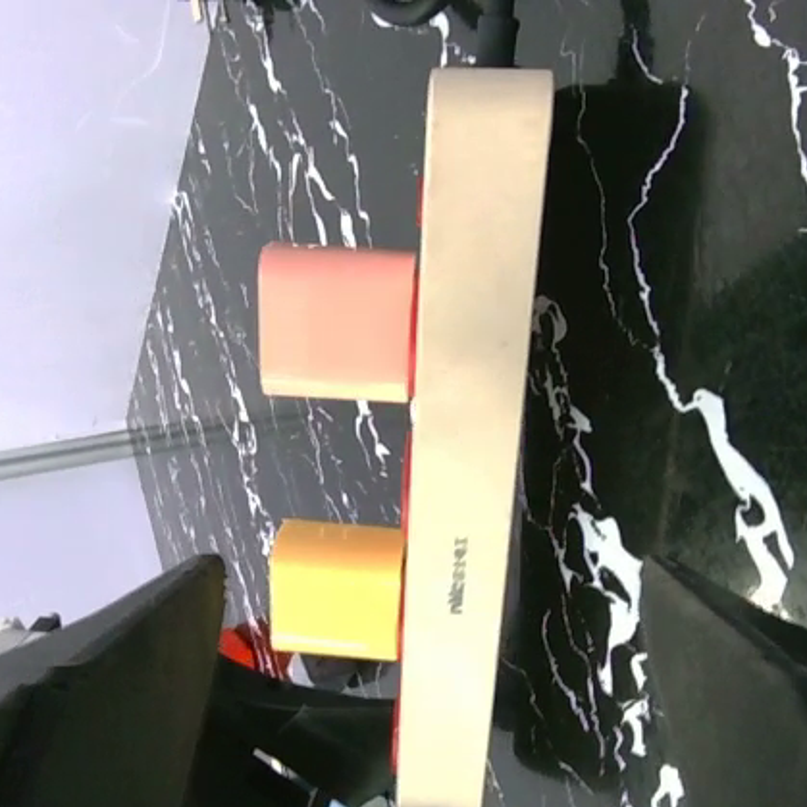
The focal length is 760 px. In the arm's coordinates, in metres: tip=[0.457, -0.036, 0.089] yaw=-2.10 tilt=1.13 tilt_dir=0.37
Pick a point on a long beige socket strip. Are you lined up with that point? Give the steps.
Long beige socket strip: at (490, 116)
Going straight down, the gripper lands at: (700, 503)
Offset right in the image ≈ -0.029 m
Offset up in the image ≈ 0.090 m
Image right, in the arm's axes = (cos(yaw), sin(yaw)) = (cos(-2.10), sin(-2.10)) = (-0.505, -0.863)
Image up, in the arm's axes = (-sin(yaw), cos(yaw)) = (0.863, -0.505)
Move = offset right × image right + offset up × image up = -0.029 × (-0.505, -0.863) + 0.090 × (0.863, -0.505) = (0.092, -0.020) m
Goal = tip + move = (0.457, -0.036) + (0.092, -0.020) = (0.549, -0.056) m
Distance to move = √(0.092² + (-0.020)²) = 0.094 m
Lined up (within 0.02 m)? 0.094 ≥ 0.02, so no
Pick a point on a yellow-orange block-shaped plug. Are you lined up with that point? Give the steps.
Yellow-orange block-shaped plug: at (336, 572)
Going straight down, the gripper lands at: (700, 503)
Offset right in the image ≈ -0.082 m
Offset up in the image ≈ -0.034 m
Image right, in the arm's axes = (cos(yaw), sin(yaw)) = (cos(-2.10), sin(-2.10)) = (-0.505, -0.863)
Image up, in the arm's axes = (-sin(yaw), cos(yaw)) = (0.863, -0.505)
Move = offset right × image right + offset up × image up = -0.082 × (-0.505, -0.863) + (-0.034) × (0.863, -0.505) = (0.012, 0.088) m
Goal = tip + move = (0.457, -0.036) + (0.012, 0.088) = (0.469, 0.052) m
Distance to move = √(0.012² + 0.088²) = 0.089 m
Lined up (within 0.02 m)? 0.089 ≥ 0.02, so no
